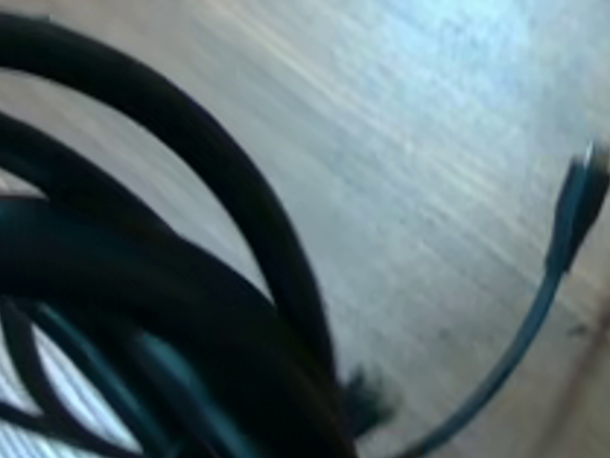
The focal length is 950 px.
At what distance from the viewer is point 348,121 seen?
38.9 centimetres

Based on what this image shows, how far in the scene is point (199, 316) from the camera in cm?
9.7

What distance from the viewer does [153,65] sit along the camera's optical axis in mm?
446

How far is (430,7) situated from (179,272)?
30.1cm

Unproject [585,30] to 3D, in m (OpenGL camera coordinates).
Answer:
(0.105, 0.075, -0.340)

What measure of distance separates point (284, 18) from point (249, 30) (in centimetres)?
1.8

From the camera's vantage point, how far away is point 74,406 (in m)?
0.438

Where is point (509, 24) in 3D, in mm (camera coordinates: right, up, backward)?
(79, 79, -357)

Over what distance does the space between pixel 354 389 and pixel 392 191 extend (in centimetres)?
7.7

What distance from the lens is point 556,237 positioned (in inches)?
13.14

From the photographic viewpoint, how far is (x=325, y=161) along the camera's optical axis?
0.391 metres

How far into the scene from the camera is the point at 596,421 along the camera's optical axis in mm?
318

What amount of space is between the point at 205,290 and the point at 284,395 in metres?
0.013

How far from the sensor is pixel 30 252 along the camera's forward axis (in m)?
0.093

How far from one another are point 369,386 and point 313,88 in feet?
0.408

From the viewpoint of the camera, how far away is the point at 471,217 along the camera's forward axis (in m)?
0.354

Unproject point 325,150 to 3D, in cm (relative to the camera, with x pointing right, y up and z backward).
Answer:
(1.0, 3.2, -39.2)

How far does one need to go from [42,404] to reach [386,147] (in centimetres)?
19.2
